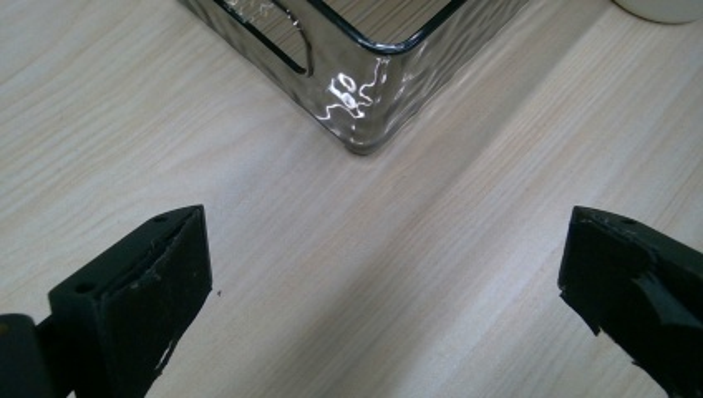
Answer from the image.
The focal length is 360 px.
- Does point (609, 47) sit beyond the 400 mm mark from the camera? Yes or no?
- no
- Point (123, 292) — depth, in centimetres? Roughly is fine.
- 6 cm
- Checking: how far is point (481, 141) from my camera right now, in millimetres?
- 180 mm
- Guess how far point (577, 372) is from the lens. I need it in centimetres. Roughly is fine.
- 15 cm
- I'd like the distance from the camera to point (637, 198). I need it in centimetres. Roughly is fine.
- 18 cm
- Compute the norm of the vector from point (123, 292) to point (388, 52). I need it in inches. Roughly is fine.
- 3 in
